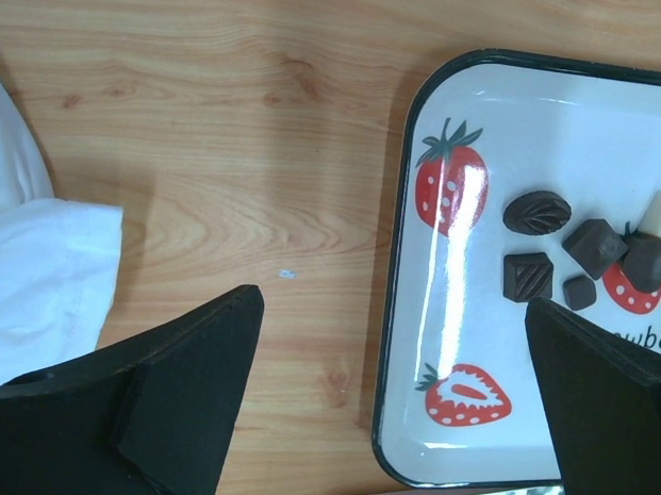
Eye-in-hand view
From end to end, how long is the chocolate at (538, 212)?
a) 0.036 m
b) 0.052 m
a)
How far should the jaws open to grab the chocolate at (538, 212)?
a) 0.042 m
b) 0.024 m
b)
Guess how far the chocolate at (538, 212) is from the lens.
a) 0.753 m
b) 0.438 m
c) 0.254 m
c)
